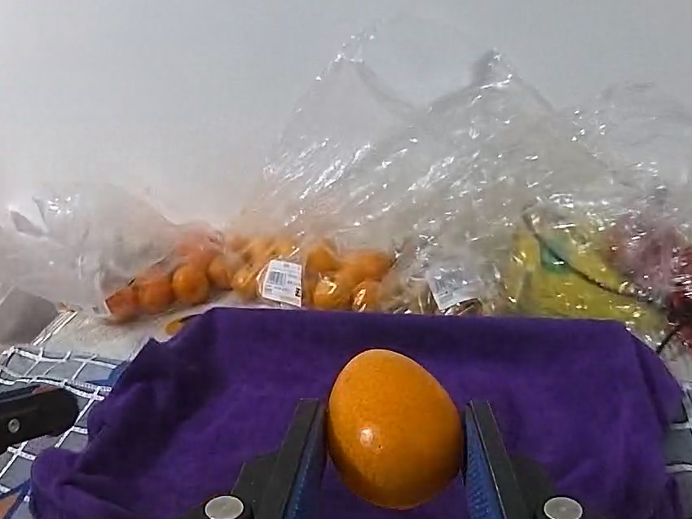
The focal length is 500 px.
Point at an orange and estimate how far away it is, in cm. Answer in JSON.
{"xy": [394, 443], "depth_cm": 10.4}
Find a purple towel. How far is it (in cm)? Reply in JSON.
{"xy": [580, 399], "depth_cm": 29.9}
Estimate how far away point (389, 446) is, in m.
0.104
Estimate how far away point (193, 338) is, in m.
0.379
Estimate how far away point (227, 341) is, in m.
0.392
